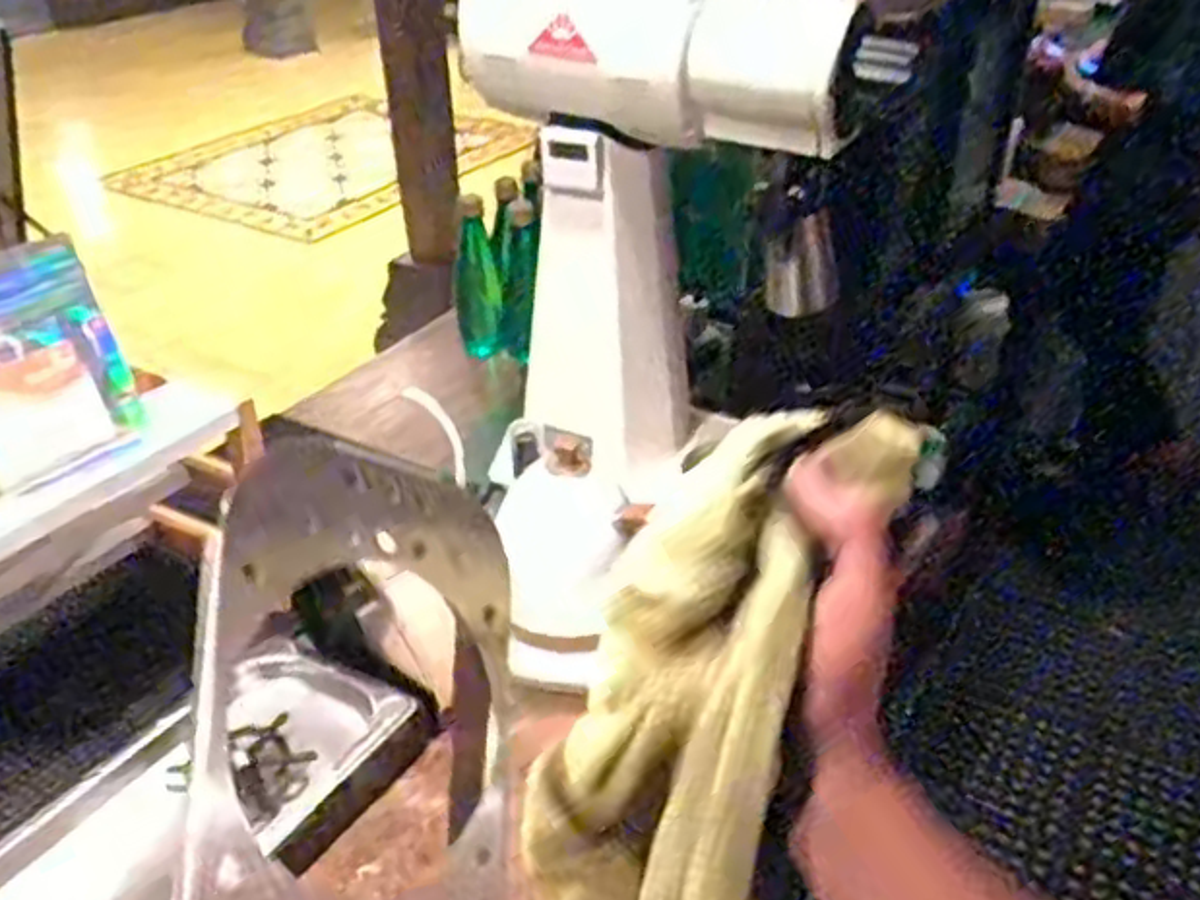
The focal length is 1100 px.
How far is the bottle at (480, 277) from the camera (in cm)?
142.7
